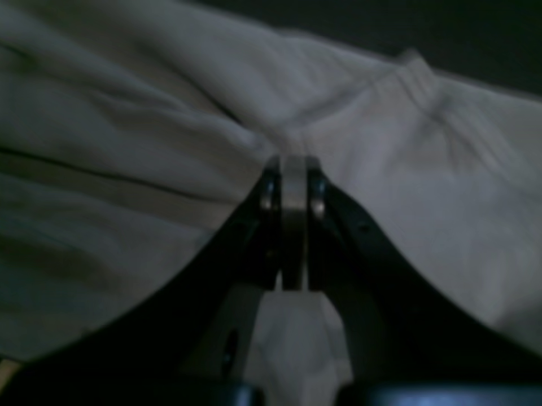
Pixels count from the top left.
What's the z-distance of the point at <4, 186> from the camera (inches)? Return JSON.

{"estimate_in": 6.8}

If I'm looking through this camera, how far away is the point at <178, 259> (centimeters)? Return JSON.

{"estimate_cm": 17.4}

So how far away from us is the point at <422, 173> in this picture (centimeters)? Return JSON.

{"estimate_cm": 16.5}

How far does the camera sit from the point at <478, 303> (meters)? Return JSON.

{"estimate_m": 0.173}

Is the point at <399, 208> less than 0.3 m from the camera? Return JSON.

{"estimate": true}

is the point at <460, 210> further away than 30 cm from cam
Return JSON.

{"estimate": false}

